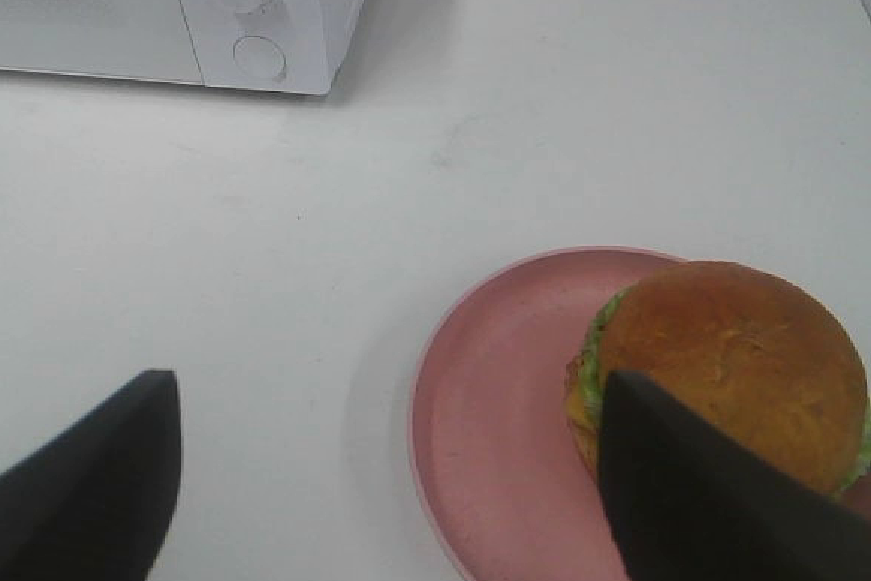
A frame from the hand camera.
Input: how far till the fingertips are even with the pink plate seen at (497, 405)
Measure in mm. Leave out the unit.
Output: 224
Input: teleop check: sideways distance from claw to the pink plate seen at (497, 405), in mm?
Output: right 59
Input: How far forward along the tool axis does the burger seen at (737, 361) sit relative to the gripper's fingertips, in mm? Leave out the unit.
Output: 148
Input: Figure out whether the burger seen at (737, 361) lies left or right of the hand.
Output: right
